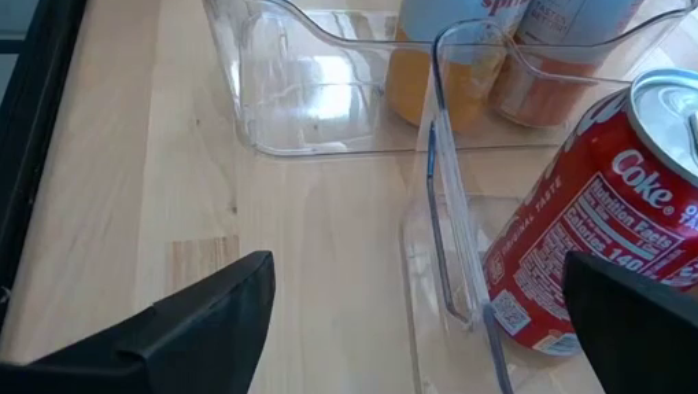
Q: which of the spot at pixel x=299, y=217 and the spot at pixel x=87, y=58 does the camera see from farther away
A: The spot at pixel x=87, y=58.
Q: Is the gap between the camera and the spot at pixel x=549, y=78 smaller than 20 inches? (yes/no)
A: Yes.
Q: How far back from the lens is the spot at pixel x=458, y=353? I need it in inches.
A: 8.3 inches.
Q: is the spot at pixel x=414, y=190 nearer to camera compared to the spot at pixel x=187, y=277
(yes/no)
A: No.
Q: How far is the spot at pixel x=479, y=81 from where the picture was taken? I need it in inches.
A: 9.4 inches.
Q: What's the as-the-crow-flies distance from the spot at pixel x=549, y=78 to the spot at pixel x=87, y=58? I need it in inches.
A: 11.4 inches.
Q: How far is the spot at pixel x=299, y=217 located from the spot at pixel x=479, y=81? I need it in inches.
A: 4.8 inches.
